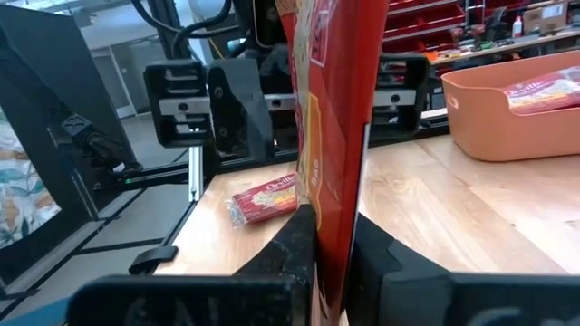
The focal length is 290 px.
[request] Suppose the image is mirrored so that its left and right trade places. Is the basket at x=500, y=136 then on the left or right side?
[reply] left
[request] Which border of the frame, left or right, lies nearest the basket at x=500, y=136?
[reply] right
